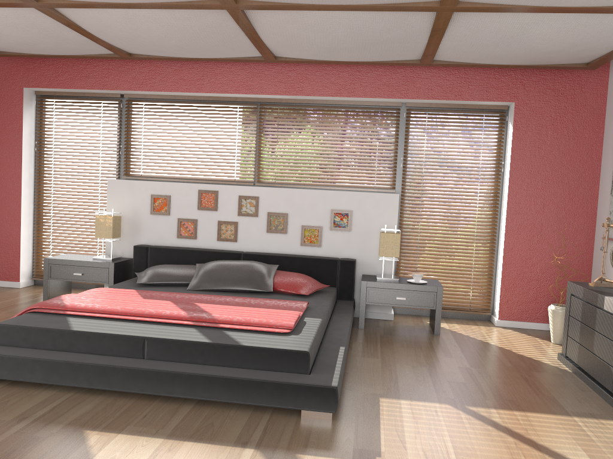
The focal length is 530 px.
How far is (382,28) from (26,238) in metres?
4.31

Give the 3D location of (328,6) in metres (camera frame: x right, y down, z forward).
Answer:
(0.14, -1.44, 3.42)

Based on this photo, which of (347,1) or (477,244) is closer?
(347,1)

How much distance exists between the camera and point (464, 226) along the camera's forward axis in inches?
205

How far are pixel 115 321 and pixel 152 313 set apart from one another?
0.22 m

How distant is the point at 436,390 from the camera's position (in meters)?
3.22

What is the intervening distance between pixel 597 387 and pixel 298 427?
1982 millimetres

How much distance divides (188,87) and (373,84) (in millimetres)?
1831

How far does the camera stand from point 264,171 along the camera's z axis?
541 centimetres

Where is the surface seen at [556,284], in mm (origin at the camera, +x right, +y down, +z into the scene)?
(2327, 510, 4944)

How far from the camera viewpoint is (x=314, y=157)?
540cm

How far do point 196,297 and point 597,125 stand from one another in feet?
12.7

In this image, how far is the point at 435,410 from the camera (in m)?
2.91

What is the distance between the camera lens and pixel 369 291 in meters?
4.63

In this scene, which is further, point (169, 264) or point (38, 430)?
point (169, 264)

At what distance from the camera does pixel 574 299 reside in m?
3.81

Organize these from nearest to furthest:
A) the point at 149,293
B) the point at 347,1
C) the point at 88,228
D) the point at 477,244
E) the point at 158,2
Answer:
1. the point at 347,1
2. the point at 158,2
3. the point at 149,293
4. the point at 477,244
5. the point at 88,228

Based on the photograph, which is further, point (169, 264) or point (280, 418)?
point (169, 264)

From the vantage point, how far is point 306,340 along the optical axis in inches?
120

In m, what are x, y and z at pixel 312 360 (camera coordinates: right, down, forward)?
(0.03, 0.73, 2.94)

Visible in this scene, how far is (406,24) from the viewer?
3.68 metres

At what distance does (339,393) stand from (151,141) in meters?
3.81

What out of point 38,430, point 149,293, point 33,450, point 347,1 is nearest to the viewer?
point 33,450
